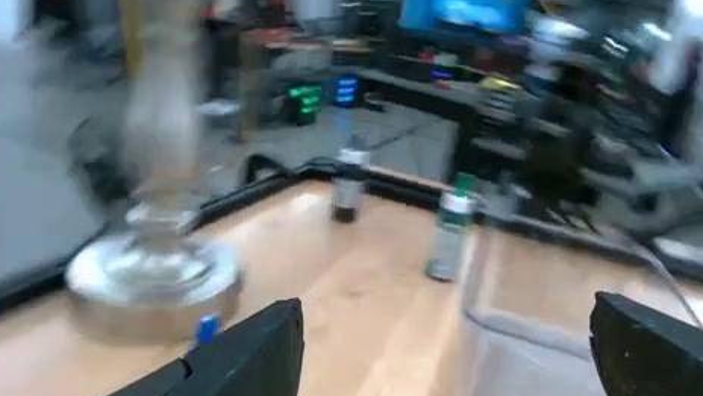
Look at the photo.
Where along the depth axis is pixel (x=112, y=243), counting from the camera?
0.40 metres.
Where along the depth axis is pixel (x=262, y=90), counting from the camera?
4.84 metres.
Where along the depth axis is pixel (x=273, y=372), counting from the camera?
0.09 metres.
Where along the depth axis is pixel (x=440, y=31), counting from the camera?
1.32 metres.
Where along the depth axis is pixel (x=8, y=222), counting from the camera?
2.29 metres.
